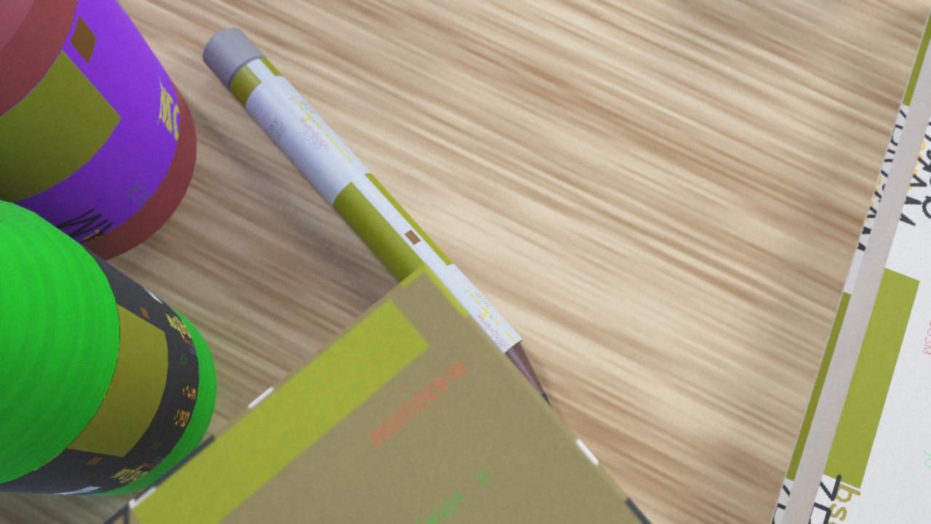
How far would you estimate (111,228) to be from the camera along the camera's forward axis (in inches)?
8.21

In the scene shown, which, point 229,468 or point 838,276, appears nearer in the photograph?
point 229,468

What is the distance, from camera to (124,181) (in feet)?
0.65

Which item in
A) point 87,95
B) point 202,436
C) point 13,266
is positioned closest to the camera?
point 13,266

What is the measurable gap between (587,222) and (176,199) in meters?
0.10

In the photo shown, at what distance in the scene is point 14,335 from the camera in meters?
0.13

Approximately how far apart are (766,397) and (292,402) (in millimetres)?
156

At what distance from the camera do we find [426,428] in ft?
0.28

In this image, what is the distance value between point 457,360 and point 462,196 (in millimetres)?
142

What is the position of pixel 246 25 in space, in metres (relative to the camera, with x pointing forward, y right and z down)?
(0.240, -0.058, -0.063)

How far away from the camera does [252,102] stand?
22.2 cm

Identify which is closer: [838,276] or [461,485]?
[461,485]

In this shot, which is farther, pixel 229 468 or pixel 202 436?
pixel 202 436

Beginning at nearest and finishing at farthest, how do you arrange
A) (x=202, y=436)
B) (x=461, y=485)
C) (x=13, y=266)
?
(x=461, y=485) → (x=13, y=266) → (x=202, y=436)

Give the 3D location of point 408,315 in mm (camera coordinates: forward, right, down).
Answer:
(89, -6, 5)

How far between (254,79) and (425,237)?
5.8 centimetres

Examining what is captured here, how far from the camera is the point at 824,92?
0.23 meters

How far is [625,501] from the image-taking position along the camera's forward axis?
0.278 ft

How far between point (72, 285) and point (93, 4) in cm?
5.7

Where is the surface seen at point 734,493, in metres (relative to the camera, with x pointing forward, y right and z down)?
(0.208, 0.062, 0.053)

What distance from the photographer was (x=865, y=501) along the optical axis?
18.5cm

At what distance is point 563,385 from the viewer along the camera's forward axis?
0.21 meters

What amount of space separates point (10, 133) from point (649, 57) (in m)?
0.15
